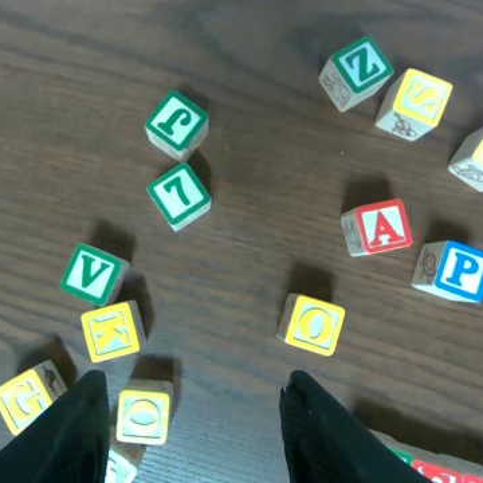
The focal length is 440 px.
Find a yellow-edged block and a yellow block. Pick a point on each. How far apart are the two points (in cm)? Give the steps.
Yellow-edged block: at (113, 328), depth ≈ 26.0 cm
Yellow block: at (423, 94), depth ≈ 26.8 cm
Offset in the image plane ≈ 23.7 cm
Depth offset = 26.8 - 26.0 = 0.8 cm
Distance = √(offset in the image plane² + depth offset²) = √(23.7² + 0.8²) = 23.7 cm
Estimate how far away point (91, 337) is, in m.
0.260
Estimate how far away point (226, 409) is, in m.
0.284
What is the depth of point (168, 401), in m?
0.256
